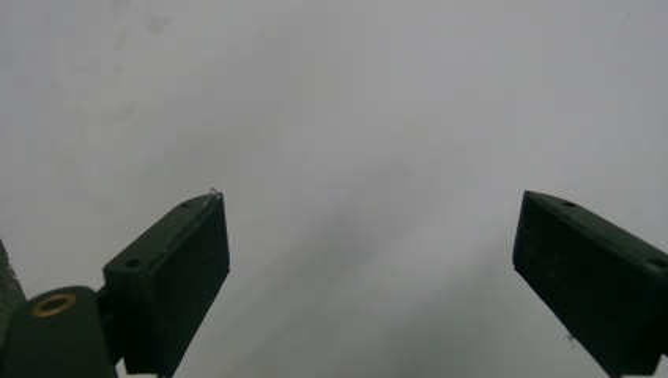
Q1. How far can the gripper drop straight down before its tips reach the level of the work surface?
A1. The tips are 40 mm up.

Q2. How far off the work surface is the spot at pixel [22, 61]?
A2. It's 0 mm up.

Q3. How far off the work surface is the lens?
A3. The camera is at 151 mm.

